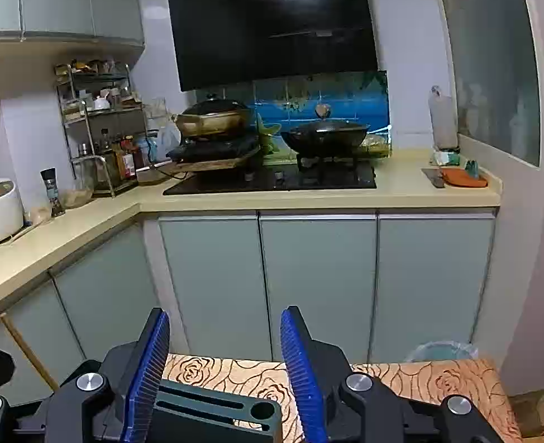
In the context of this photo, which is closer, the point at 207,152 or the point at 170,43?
the point at 207,152

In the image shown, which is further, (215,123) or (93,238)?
(215,123)

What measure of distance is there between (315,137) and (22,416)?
1.09 m

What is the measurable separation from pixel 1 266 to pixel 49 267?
14.3cm

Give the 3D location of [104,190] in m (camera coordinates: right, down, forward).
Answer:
(-0.678, -0.132, 1.280)

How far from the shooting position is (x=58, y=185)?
1.20 m

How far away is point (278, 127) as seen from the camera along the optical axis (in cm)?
150.5

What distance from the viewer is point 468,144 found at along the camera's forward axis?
3.726ft

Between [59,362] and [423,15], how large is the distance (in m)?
1.83

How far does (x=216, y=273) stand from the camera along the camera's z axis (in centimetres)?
118.2

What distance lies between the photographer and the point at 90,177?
1292 mm

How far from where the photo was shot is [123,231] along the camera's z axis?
3.566ft

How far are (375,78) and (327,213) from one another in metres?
0.72

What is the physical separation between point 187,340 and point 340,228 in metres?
0.80

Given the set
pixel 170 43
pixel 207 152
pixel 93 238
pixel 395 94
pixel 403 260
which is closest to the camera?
pixel 93 238

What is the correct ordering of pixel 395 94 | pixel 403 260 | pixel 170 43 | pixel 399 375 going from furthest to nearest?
pixel 170 43 → pixel 395 94 → pixel 403 260 → pixel 399 375

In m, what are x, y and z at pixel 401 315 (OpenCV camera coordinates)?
(0.442, 0.305, 1.068)

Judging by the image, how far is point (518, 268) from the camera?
0.72 metres

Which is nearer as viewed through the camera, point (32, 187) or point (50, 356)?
point (50, 356)

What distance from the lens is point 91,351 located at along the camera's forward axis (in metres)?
0.90

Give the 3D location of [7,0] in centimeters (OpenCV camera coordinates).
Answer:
(-82.4, -74.8, 69.5)

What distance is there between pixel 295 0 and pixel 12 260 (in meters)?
1.35

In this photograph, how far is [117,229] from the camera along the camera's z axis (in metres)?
1.06
